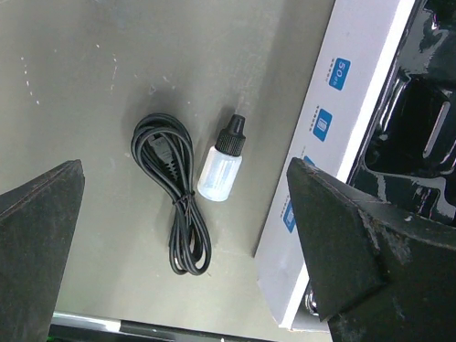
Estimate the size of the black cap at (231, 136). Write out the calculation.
Physical size ~ 2.4 cm
Endpoints: (226, 154), (239, 115)
Size in pixels = sqrt((239 - 226)**2 + (154 - 115)**2) = 41 px
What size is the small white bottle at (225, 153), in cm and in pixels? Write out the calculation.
Physical size ~ 5.5 cm
Endpoints: (210, 199), (239, 115)
Size in pixels = sqrt((239 - 210)**2 + (199 - 115)**2) = 89 px
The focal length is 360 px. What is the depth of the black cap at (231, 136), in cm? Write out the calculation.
Depth = focal length * physical size / size in pixels = 360 * 2.4 / 41 = 21.1 cm
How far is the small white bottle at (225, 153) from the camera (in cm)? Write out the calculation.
Depth = focal length * physical size / size in pixels = 360 * 5.5 / 89 = 22.2 cm
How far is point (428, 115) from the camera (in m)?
0.212
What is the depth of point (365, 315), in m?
0.085
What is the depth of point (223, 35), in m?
0.206
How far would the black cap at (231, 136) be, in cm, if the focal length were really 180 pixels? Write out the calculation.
Depth = focal length * physical size / size in pixels = 180 * 2.4 / 41 = 10.5 cm
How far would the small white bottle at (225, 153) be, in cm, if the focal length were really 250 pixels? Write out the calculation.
Depth = focal length * physical size / size in pixels = 250 * 5.5 / 89 = 15.4 cm
